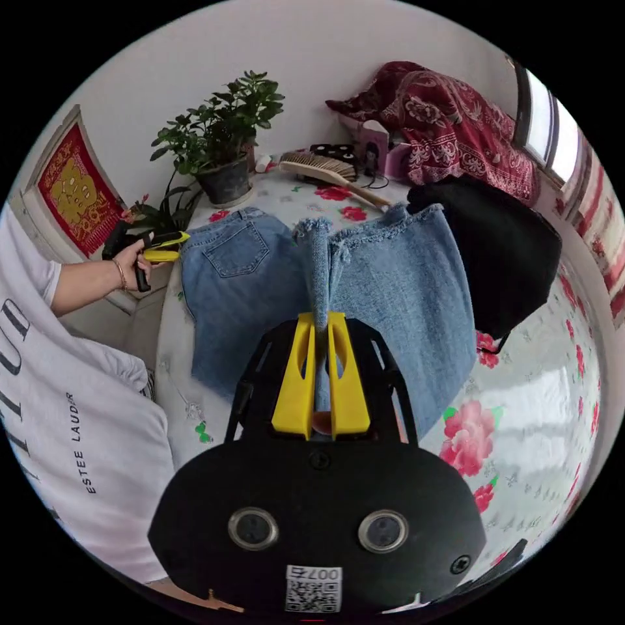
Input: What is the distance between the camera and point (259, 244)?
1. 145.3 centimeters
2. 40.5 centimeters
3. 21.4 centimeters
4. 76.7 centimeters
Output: 2
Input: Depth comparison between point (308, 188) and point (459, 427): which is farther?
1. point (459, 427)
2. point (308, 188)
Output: 2
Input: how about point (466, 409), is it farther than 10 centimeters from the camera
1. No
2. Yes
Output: 2
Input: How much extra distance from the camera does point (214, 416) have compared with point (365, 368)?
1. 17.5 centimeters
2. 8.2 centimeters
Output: 1
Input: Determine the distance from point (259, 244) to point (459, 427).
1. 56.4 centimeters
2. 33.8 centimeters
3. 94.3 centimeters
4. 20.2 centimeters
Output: 1
